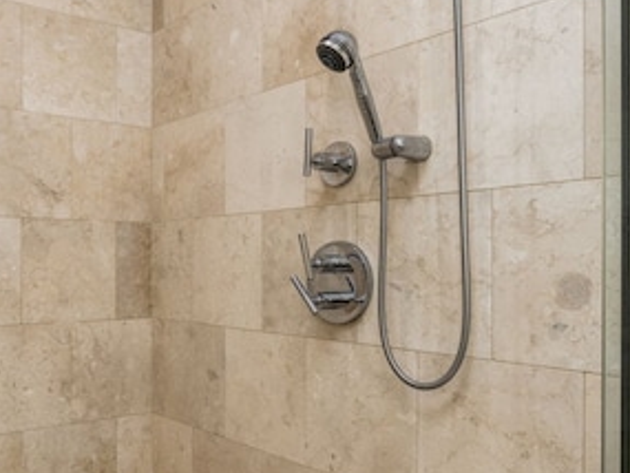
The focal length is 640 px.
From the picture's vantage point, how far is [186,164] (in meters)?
1.96

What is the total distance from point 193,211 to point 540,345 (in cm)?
108

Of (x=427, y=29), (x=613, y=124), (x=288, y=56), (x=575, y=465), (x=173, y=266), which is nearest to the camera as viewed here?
(x=613, y=124)

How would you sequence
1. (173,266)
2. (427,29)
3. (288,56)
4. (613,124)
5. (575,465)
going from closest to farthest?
(613,124)
(575,465)
(427,29)
(288,56)
(173,266)

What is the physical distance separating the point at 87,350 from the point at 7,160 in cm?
63

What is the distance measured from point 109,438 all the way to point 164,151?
95 centimetres

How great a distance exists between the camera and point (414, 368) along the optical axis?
138 centimetres

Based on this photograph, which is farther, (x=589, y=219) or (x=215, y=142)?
(x=215, y=142)

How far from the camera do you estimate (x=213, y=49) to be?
1894mm

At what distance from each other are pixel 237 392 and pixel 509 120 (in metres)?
0.99

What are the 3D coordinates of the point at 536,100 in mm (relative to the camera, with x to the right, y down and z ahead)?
(364, -232, 1233)

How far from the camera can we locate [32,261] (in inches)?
70.2

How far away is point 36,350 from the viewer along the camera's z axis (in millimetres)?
1780

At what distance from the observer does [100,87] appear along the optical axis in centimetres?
198

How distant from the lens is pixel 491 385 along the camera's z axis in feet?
4.16

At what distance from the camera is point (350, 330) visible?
150cm

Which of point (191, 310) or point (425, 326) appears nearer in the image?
point (425, 326)

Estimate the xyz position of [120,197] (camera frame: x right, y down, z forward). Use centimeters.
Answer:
(-64, -13, 201)

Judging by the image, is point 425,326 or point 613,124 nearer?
point 613,124

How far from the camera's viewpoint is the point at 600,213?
115 centimetres

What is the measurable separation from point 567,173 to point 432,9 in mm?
440

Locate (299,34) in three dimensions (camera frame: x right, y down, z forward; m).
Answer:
(-0.05, -0.50, 1.66)

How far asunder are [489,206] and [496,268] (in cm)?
11
